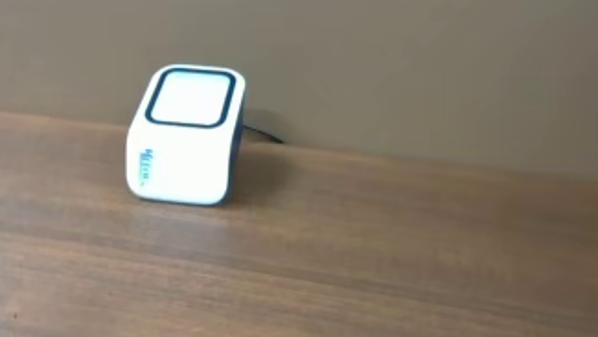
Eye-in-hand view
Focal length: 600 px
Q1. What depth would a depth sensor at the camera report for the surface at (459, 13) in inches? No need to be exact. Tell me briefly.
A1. About 22 inches from the camera.

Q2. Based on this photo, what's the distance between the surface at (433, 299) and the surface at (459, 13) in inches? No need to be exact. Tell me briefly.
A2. roughly 11 inches

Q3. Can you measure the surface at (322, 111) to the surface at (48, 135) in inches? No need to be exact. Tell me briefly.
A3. Straight line: 12 inches.

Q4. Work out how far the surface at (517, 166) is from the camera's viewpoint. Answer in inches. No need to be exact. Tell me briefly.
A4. Close to 25 inches.

